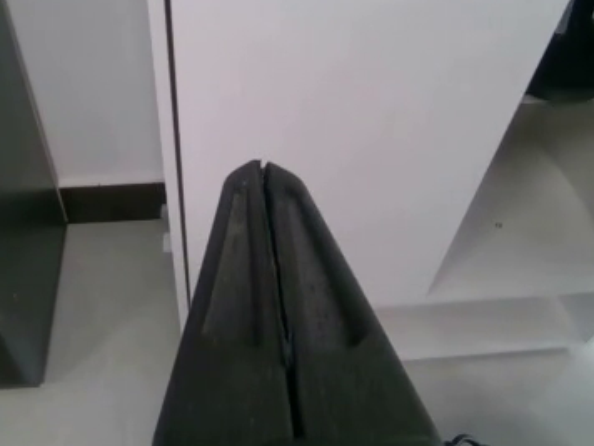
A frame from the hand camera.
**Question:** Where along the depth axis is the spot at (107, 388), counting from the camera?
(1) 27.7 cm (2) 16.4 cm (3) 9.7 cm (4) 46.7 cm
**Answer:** 4

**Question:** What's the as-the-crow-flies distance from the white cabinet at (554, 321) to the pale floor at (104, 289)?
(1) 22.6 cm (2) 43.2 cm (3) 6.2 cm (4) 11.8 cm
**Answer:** 2

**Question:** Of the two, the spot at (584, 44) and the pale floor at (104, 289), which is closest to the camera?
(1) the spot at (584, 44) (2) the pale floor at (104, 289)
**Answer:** 1

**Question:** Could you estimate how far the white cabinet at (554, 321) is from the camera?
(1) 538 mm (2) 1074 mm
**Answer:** 1

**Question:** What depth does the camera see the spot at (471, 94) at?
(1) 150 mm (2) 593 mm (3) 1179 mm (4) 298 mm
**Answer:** 4

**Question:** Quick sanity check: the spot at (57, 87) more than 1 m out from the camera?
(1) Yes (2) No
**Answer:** 2

